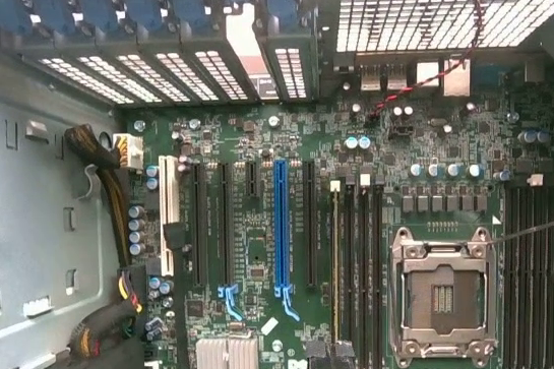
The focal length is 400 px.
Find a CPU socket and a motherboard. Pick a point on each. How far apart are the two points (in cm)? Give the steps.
CPU socket: at (443, 281), depth ≈ 28.9 cm
Motherboard: at (342, 221), depth ≈ 29.3 cm
Gap across the image ≈ 8.5 cm
Depth gap = 29.3 − 28.9 = 0.4 cm
Distance = √(gap across the image² + depth gap²) = √(8.5² + 0.4²) = 8.5 cm
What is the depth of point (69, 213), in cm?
24.4
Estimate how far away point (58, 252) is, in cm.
23.3
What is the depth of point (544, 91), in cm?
28.2
